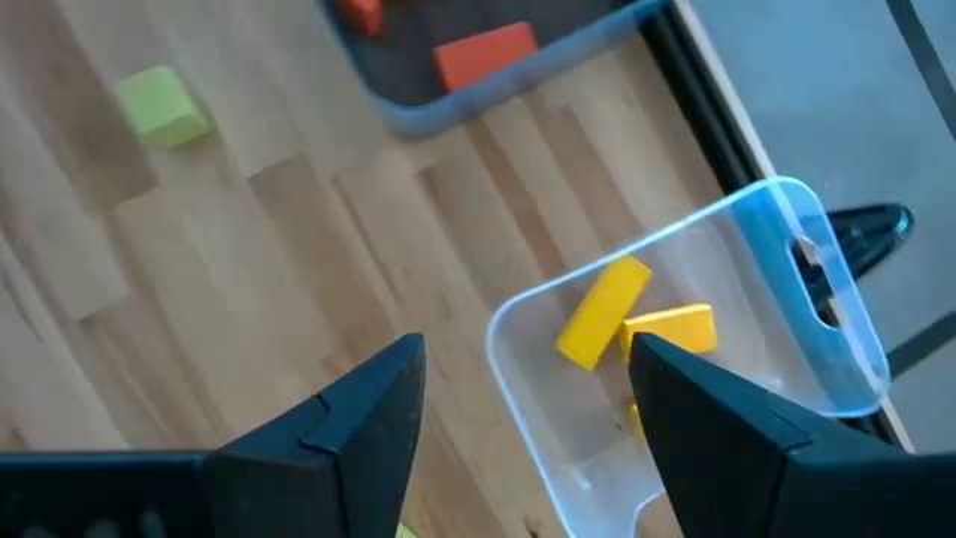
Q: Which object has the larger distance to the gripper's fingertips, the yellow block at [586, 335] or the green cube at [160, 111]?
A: The green cube.
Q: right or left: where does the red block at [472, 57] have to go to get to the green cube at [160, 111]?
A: Left.
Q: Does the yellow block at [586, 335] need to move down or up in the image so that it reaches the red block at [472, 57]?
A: Up.
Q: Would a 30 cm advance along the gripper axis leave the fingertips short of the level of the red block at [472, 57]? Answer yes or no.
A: No.
